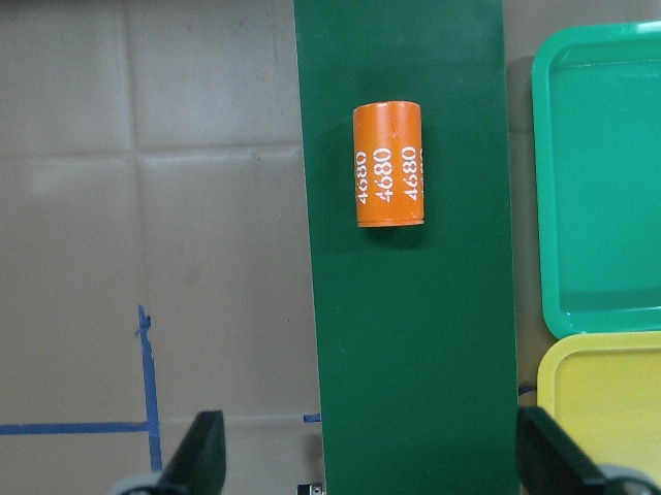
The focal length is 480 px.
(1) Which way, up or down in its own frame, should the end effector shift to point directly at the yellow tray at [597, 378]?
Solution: It's down in the gripper's frame.
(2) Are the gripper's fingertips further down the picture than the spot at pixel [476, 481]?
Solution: No.
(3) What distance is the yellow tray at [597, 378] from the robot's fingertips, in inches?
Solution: That's about 13.9 in.
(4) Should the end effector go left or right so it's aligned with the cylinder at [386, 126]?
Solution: From what I can see, right.
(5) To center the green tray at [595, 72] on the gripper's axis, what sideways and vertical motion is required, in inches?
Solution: Move 8.4 in to the right and 7.3 in up.
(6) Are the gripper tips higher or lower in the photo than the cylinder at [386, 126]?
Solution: In the photo, the gripper tips appear lower than the cylinder at [386, 126].
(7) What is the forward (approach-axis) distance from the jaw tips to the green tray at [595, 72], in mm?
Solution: Roughly 264 mm.
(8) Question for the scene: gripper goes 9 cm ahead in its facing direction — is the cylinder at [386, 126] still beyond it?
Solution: Yes
